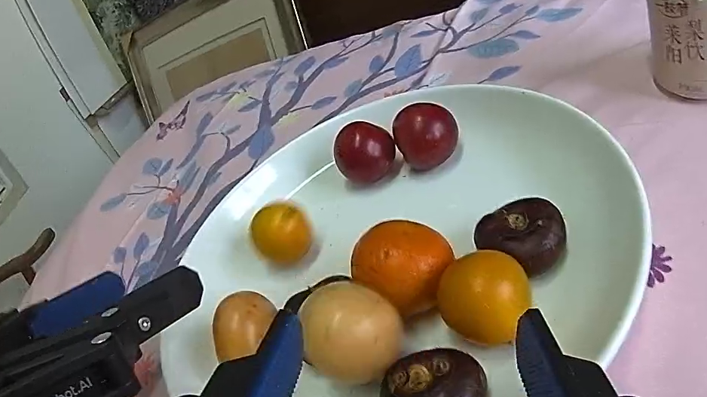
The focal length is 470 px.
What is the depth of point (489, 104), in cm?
28.7
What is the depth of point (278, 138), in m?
0.406
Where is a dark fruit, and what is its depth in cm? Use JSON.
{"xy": [527, 230], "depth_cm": 20.0}
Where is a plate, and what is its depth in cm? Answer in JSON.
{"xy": [523, 142], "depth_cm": 26.8}
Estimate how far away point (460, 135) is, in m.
0.298
